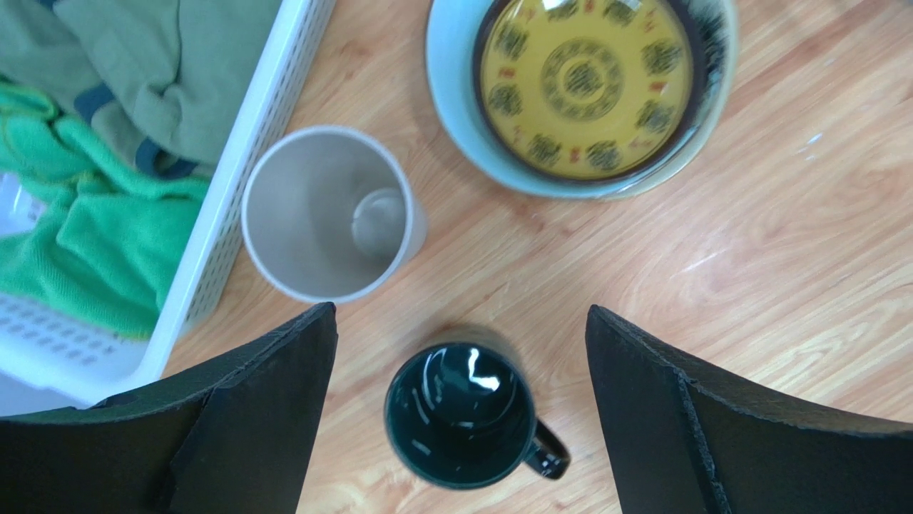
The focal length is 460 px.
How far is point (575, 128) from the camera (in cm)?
31.5
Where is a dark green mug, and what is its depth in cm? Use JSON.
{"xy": [467, 430], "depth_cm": 34.0}
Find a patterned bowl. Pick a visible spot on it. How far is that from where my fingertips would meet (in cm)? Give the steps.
Where the fingertips would meet: at (460, 320), depth ≈ 14.9 cm
Patterned bowl: at (590, 73), depth ≈ 31.3 cm
Forward = object depth − fingertip depth = 31.3 − 14.9 = 16.4 cm
Right of the fingertips ≈ 8.8 cm
Down from the fingertips ≈ -14.6 cm
Distance = √(forward² + right² + down²) = √(16.4² + 8.8² + (-14.6)²) = 23.7 cm
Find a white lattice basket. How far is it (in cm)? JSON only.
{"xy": [71, 365], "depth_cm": 27.7}
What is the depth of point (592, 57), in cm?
31.3
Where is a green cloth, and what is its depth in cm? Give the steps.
Position in the image: (93, 263)
Edges: (40, 300), (101, 141)
Size in pixels = √((101 − 40)² + (300 − 141)²) = 170 px
Real size ≈ 11.1 cm
Depth = focal length × real size / size in pixels = 460 × 11.1 / 170 = 30.0 cm
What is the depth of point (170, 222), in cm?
32.2
